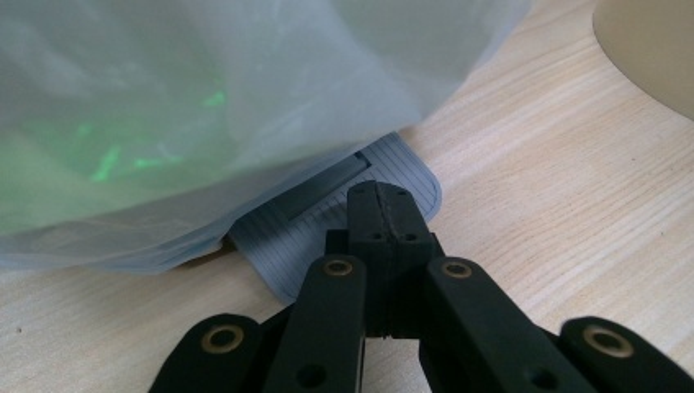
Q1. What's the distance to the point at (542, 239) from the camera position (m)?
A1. Around 0.128 metres.

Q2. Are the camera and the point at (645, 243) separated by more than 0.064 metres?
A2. Yes.

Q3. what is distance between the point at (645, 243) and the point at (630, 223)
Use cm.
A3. Around 0.8 centimetres.

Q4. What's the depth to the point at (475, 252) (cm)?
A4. Around 12.3 centimetres.

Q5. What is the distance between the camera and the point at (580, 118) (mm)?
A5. Around 162 millimetres.

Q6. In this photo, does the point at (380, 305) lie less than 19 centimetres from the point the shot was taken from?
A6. Yes.

